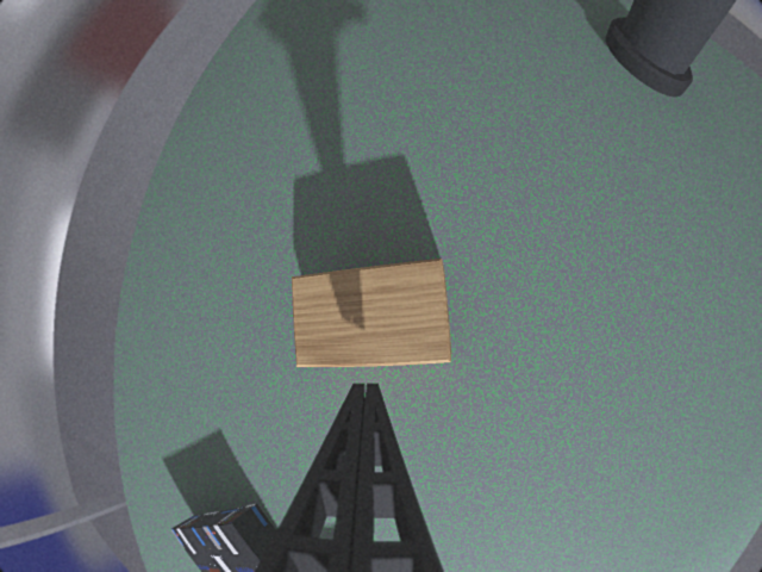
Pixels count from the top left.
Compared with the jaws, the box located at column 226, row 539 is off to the left.
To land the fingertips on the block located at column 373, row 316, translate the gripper 2 millimeters to the right, 24 millimeters up and 30 millimeters forward.
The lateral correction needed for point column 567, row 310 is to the right.
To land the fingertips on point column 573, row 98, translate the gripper 143 millimeters to the right, 163 millimeters up and 81 millimeters forward.
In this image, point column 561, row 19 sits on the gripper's right.
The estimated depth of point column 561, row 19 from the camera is 153 millimeters.
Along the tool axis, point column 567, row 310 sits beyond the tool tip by 40 millimeters.
